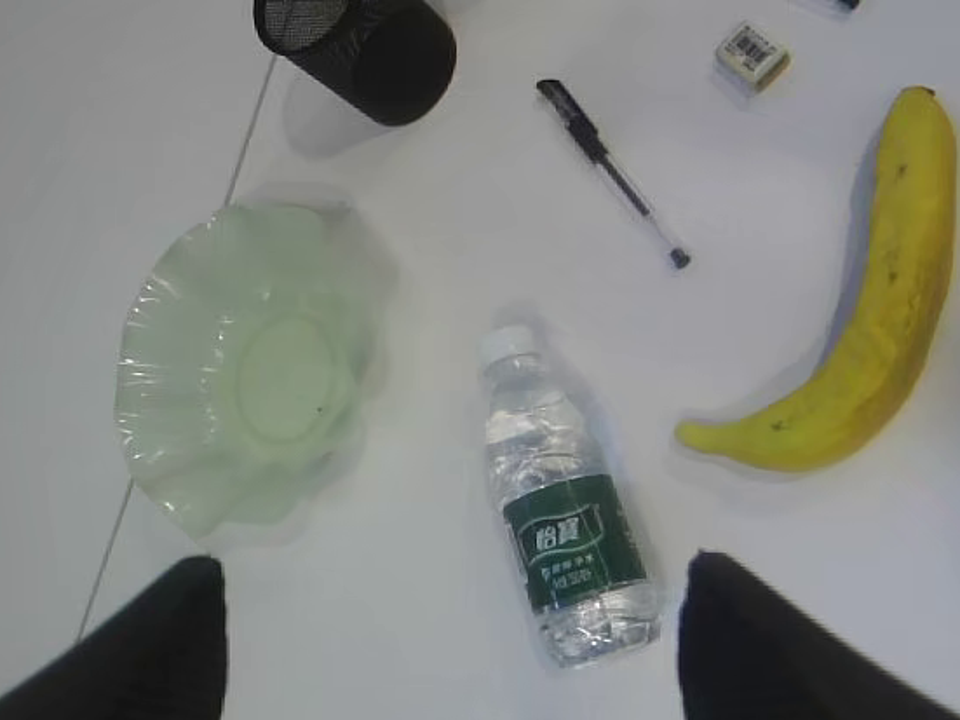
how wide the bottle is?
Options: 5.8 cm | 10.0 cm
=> 5.8 cm
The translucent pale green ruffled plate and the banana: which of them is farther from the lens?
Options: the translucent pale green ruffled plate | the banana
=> the translucent pale green ruffled plate
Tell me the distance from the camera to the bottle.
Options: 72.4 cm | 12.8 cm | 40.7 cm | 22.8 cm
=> 40.7 cm
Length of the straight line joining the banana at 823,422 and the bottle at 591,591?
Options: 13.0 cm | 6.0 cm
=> 13.0 cm
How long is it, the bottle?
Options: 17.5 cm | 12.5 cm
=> 17.5 cm
